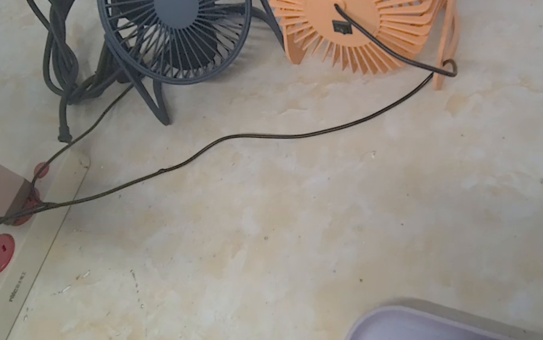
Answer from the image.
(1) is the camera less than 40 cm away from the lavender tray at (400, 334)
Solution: yes
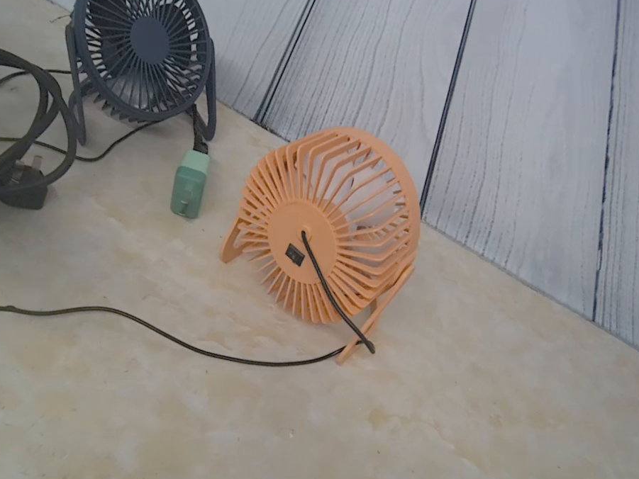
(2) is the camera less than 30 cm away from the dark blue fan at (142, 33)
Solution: no
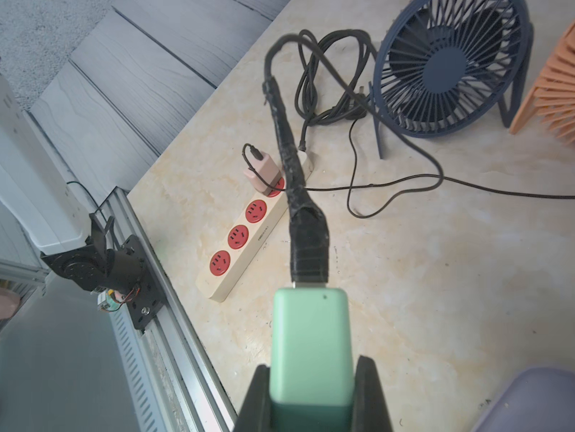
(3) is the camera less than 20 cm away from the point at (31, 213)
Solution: no
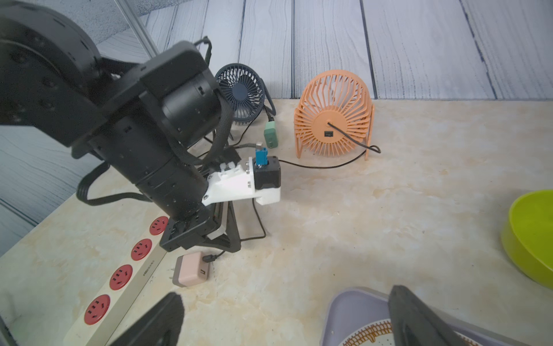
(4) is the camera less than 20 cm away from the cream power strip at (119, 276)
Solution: no
